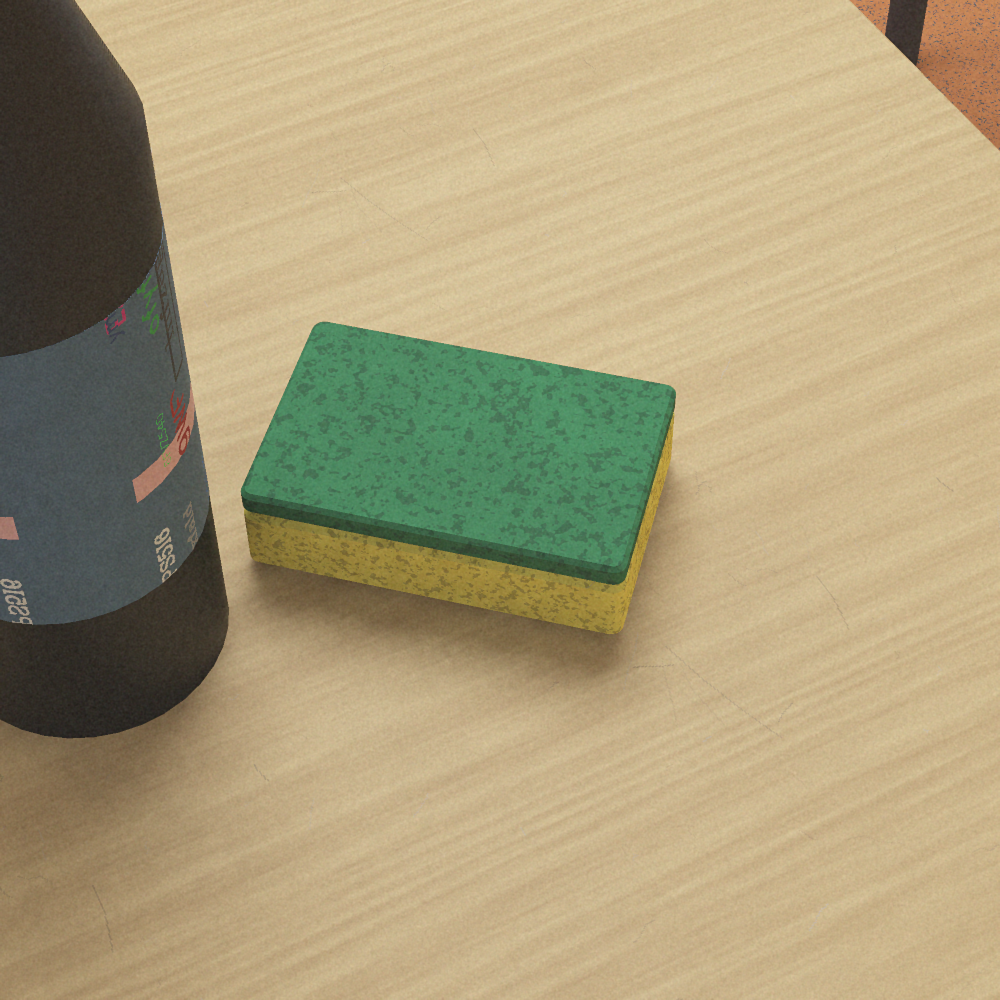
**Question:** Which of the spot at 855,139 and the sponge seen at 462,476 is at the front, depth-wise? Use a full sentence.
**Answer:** Of the two, the spot at 855,139 and the sponge seen at 462,476, the one nearest the camera is the sponge seen at 462,476.

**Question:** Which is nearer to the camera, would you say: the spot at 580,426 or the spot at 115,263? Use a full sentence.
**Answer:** Weighing the spot at 580,426 against the spot at 115,263 for camera distance, the nearer is the spot at 115,263.

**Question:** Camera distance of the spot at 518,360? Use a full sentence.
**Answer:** The z-distance from the camera to the spot at 518,360 is 19.6 inches.

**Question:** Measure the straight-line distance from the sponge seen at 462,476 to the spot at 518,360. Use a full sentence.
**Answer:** The estimated distance from the spot at 518,360 to the sponge seen at 462,476 is 1.4 inches.

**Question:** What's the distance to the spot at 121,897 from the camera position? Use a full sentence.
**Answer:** From the lens, the spot at 121,897 is about 17.2 inches away.

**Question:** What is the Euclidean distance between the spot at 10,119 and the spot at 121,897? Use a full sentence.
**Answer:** Taking depth into account, the spot at 10,119 and the spot at 121,897 are 6.5 inches apart.

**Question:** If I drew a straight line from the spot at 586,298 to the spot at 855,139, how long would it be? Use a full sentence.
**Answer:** From the spot at 586,298 to the spot at 855,139 it is 3.7 inches.

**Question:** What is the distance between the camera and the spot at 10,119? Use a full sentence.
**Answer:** The distance from the camera to the spot at 10,119 is 13.7 inches.

